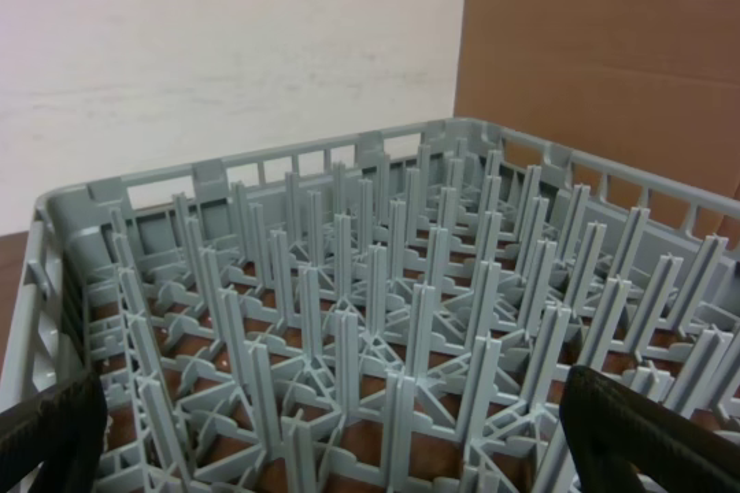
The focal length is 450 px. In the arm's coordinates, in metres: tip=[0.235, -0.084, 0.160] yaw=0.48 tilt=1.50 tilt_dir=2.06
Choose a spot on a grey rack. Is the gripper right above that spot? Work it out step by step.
Grey rack: pixel (381, 293)
Where the gripper would land: below the picture
Gap right in the picture ~ 0.027 m
Gap up in the picture ~ 0.204 m
Picture right, in the arm's axes = (cos(yaw), sin(yaw)) = (cos(0.48), sin(0.48)) = (0.887, 0.462)
Picture up, in the arm's axes = (-sin(yaw), cos(yaw)) = (-0.462, 0.887)
Move = gap right * picture right + gap up * picture up = 0.027 * (0.887, 0.462) + 0.204 * (-0.462, 0.887) = (-0.070, 0.193) m
Goal = tip + move = (0.235, -0.084) + (-0.070, 0.193) = (0.165, 0.109) m
Distance to move = sqrt((-0.070)**2 + 0.193**2) = 0.205 m
Lined up (within 0.02 m)? 0.205 >= 0.02, so no
